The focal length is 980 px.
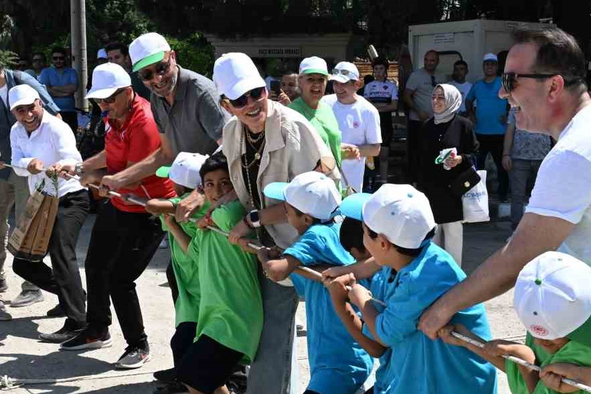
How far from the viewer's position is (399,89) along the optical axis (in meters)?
14.5

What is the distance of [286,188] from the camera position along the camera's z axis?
4.34m

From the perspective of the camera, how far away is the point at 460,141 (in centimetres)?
839

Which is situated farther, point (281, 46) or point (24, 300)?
point (281, 46)

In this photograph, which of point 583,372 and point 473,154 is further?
point 473,154

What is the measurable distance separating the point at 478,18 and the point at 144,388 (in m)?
12.7

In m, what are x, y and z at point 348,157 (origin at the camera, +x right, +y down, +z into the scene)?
(0.39, -0.30, 7.29)

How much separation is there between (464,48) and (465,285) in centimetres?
1208

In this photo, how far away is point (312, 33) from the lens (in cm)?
1961

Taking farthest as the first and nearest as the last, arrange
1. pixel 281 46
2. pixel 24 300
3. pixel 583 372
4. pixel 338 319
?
pixel 281 46 → pixel 24 300 → pixel 338 319 → pixel 583 372

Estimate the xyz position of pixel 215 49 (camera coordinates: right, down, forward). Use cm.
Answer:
(-158, -289, 1931)

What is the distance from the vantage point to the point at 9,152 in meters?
7.85

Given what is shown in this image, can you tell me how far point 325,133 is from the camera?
5.33 meters

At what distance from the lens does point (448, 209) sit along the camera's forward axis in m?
7.53

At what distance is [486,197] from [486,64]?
5.50 metres

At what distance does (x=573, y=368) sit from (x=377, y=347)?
117 centimetres

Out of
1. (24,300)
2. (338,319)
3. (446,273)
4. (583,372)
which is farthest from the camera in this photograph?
(24,300)

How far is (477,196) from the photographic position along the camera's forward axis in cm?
730

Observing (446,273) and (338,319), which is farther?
(338,319)

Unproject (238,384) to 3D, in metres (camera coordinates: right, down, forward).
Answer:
(-0.32, 1.05, 5.45)

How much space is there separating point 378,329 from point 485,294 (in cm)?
62

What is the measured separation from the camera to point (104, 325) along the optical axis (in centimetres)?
646

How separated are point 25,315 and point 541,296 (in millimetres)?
5442
